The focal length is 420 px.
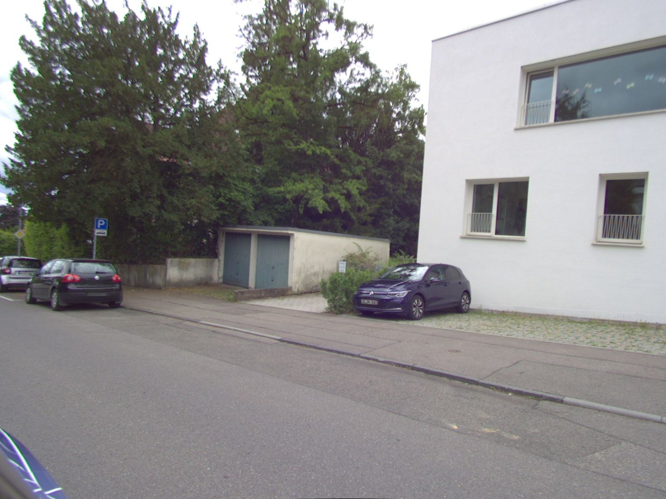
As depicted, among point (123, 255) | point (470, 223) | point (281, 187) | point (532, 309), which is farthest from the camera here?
point (123, 255)

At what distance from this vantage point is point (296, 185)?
63.0 ft

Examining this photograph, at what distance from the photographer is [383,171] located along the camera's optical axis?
24.6m

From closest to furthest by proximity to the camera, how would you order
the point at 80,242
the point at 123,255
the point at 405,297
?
the point at 405,297, the point at 123,255, the point at 80,242

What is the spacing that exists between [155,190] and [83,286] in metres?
9.26

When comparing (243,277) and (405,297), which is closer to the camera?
(405,297)

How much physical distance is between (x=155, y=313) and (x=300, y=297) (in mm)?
5643

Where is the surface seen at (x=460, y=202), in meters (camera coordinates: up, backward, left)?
(1.55, -13.86, -4.33)

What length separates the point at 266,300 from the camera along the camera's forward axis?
14.6m

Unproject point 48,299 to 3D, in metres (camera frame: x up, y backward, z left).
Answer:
(-1.44, -12.60, 8.40)

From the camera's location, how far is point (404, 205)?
2934 cm

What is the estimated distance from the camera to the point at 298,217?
24037mm

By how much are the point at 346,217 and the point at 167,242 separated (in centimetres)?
1022

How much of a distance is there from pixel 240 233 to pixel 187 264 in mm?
2644

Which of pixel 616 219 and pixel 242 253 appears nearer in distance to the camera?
pixel 616 219

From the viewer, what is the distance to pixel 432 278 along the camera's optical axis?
1071cm

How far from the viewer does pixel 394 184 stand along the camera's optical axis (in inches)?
1016

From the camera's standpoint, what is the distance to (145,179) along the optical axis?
645 inches

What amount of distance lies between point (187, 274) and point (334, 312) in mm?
9706

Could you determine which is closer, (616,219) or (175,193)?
(616,219)

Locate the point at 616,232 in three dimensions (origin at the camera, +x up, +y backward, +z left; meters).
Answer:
(0.46, -11.17, -7.83)

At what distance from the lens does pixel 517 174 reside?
12593 millimetres

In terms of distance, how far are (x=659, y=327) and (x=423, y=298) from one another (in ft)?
17.9
